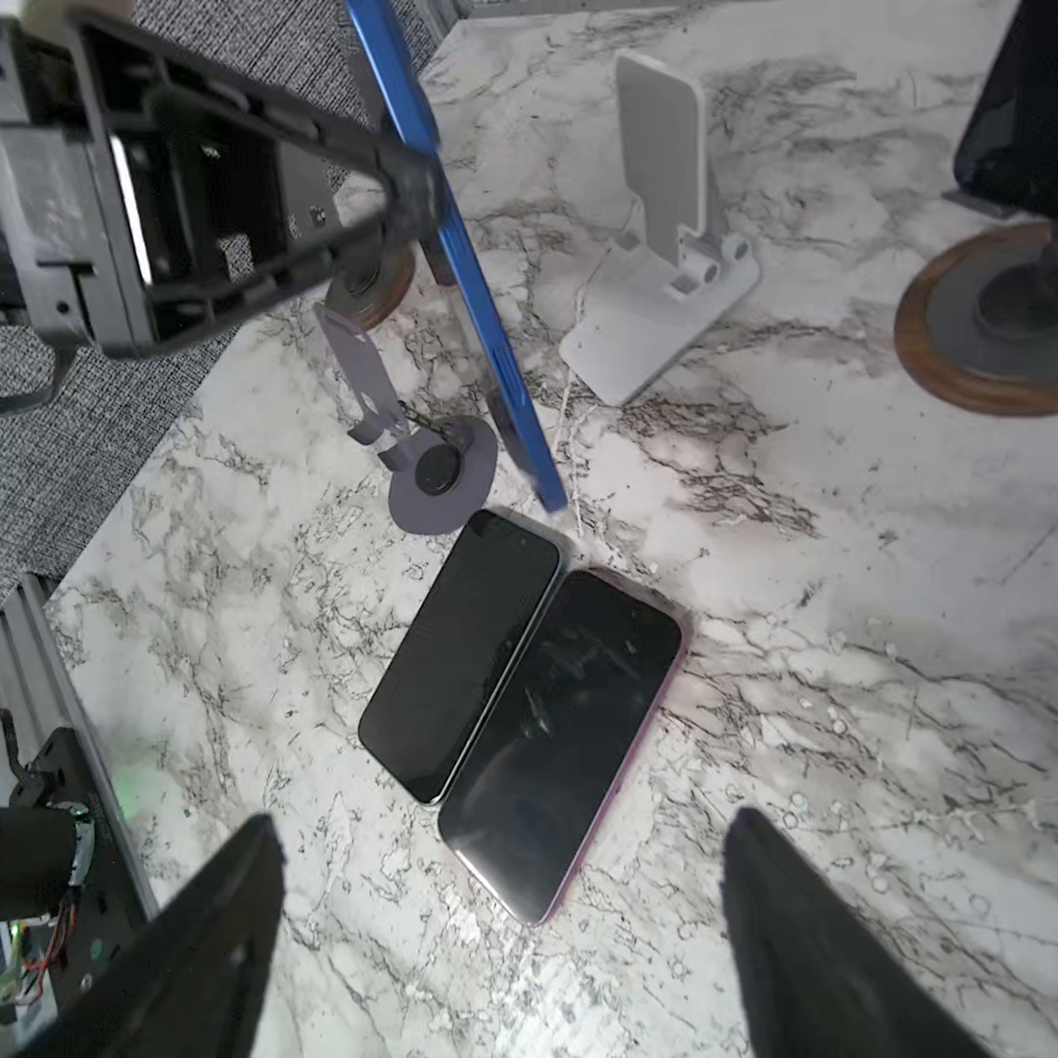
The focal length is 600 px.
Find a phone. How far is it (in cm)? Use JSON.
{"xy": [590, 674], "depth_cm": 28.9}
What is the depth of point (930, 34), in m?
0.345
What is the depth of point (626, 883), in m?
0.256
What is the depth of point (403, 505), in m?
0.403
